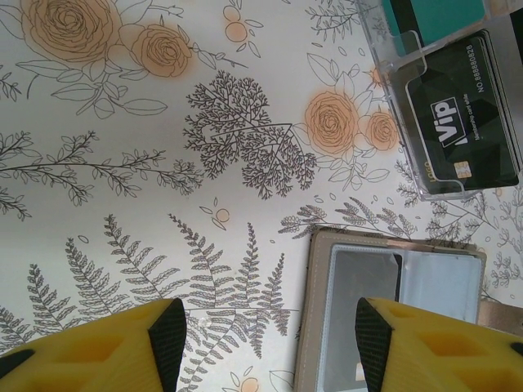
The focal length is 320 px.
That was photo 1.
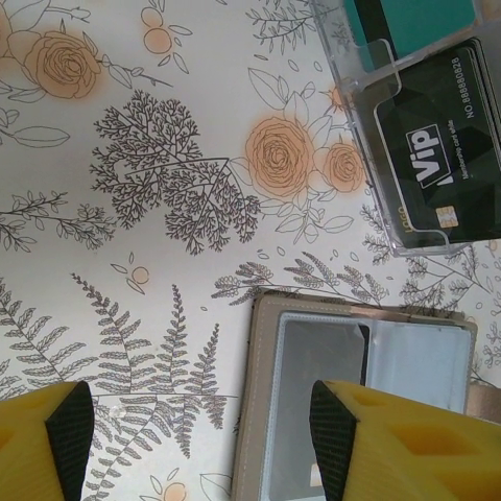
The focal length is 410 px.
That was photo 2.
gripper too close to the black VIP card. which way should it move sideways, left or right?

Left.

